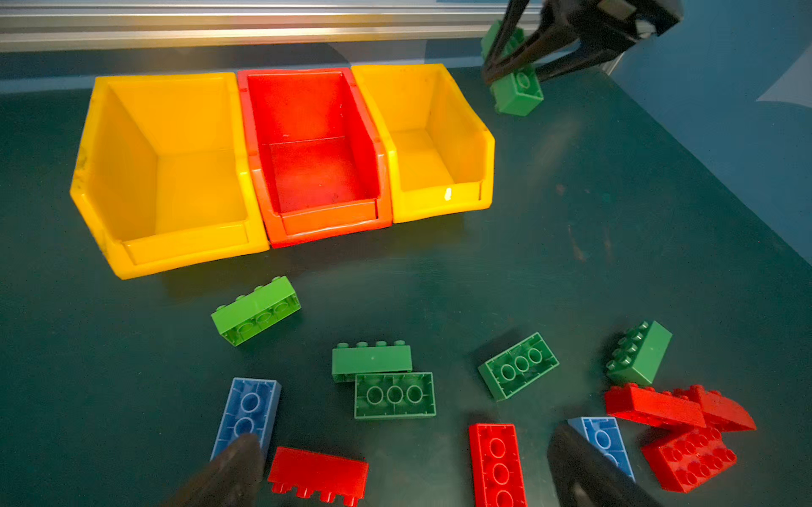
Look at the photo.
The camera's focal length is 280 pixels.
Sorting the image centre and the light blue brick at (249, 414) by x descending, which comes first, the object or the centre?
the centre
If you stood beside the camera facing the same way as the lens, which side is the light blue brick at (249, 414) on, right or left?
left
